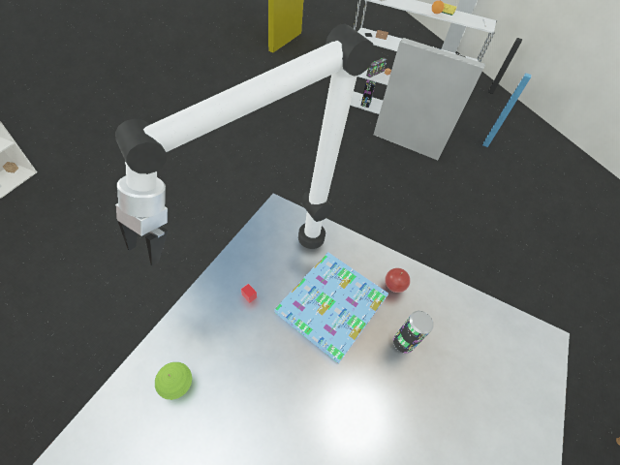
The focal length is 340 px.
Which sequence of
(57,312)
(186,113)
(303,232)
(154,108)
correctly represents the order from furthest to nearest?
(154,108) > (57,312) > (303,232) > (186,113)

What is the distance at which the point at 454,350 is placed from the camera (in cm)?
85.3

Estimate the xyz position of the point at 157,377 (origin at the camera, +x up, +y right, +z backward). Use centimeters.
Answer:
(-29.4, -31.0, -70.1)

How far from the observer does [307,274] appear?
92.0 cm

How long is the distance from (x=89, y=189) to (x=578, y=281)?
2.813m

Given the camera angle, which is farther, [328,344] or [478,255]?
[478,255]

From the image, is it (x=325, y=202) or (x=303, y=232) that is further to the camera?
(x=303, y=232)

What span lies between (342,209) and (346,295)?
122.6cm

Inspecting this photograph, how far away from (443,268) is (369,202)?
0.579 meters

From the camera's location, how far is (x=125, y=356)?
1.459m

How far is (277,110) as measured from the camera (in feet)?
8.628

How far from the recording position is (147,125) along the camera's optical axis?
55.4 centimetres

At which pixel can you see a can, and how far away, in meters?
[413,331], 0.744 meters

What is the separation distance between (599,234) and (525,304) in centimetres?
84.4

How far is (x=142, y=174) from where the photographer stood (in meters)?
0.559

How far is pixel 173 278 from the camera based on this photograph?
5.573 feet

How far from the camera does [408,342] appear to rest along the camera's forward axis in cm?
78.4

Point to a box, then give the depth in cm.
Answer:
(331, 306), 87.0 cm

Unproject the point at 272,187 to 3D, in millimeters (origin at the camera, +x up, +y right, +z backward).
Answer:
(279, -231, -2136)
